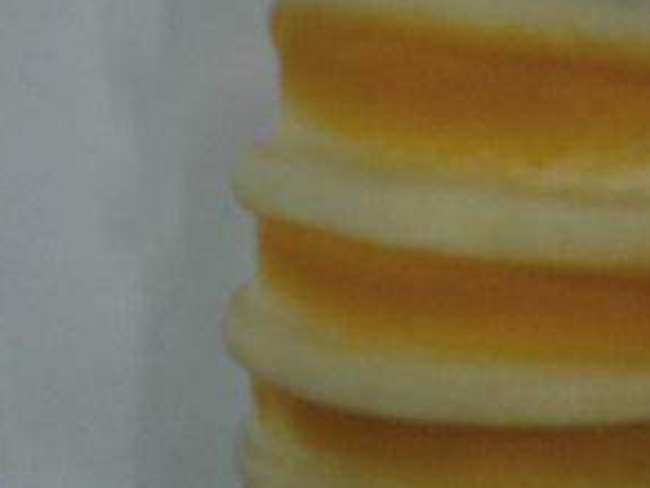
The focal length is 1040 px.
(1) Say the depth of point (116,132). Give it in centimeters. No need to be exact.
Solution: Approx. 14 cm
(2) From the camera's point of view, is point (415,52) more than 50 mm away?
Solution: Yes
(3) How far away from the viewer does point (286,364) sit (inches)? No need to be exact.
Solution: Approx. 4 in
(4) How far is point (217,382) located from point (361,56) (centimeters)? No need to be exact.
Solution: Approx. 7 cm
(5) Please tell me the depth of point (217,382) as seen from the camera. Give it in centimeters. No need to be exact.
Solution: Approx. 15 cm
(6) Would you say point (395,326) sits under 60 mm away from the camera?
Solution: No
